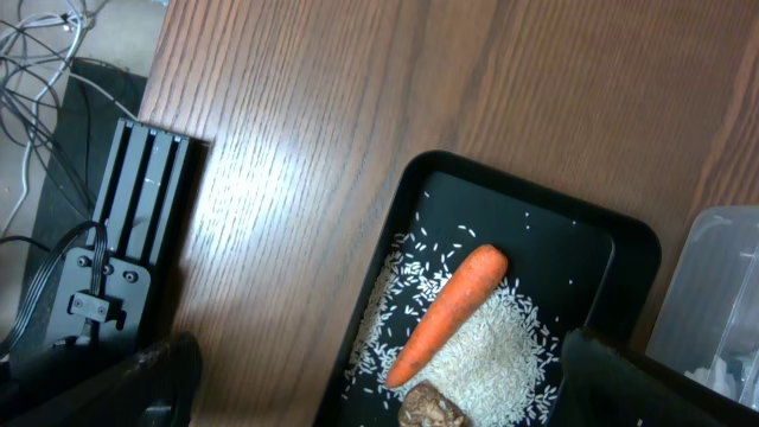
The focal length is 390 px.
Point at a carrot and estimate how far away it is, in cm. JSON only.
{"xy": [472, 284], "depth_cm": 27.7}
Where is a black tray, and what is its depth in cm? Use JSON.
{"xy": [584, 250], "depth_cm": 29.8}
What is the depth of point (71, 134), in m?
1.078
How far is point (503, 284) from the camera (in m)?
0.298
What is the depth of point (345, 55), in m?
0.299
